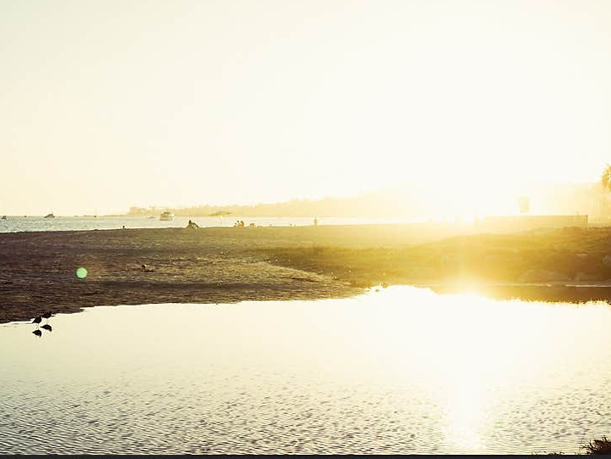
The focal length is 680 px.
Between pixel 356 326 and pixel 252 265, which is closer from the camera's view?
pixel 356 326

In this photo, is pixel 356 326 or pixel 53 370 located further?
pixel 356 326

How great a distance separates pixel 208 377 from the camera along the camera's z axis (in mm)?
15934

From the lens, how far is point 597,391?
14.7 meters

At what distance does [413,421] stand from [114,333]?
12.3 m

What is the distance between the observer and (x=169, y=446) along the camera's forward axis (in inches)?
420

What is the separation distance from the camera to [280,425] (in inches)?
471

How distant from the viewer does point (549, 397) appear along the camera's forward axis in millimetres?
14175

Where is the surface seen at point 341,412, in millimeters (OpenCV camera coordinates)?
(688, 3469, 12937)

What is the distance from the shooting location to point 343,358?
722 inches

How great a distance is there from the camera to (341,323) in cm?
2442

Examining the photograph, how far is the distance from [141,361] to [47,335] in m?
5.40

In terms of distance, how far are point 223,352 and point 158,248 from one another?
49768mm

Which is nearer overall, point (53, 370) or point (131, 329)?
point (53, 370)

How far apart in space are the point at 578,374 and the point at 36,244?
6537cm

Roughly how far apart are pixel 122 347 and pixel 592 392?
1225 cm

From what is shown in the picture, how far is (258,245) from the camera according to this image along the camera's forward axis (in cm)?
7006

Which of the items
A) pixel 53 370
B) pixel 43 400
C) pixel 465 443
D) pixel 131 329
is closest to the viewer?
pixel 465 443

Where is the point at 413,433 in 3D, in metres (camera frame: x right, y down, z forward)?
(1.82, 3.43, 11.50)

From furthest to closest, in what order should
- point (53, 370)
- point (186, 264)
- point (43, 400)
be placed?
point (186, 264) > point (53, 370) > point (43, 400)

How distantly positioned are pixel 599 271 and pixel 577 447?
35769 millimetres

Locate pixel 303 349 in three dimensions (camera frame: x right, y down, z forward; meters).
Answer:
(-0.05, 3.41, 19.48)
